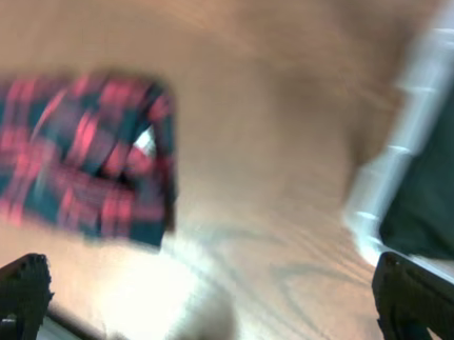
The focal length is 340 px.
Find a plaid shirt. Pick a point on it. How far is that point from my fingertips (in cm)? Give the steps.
Where the fingertips would meet: pixel (201, 272), depth ≈ 9.5 cm
Plaid shirt: pixel (35, 154), depth ≈ 38.7 cm
Forward = object depth - fingertip depth = 38.7 - 9.5 = 29.2 cm
Right of the fingertips ≈ -19.2 cm
Down from the fingertips ≈ -3.0 cm
Distance = sqrt(forward^2 + right^2 + down^2) = sqrt(29.2^2 + (-19.2)^2 + (-3.0)^2) = 35.1 cm
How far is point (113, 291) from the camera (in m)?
0.406
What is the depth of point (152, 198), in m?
0.364
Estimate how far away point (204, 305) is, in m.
0.392
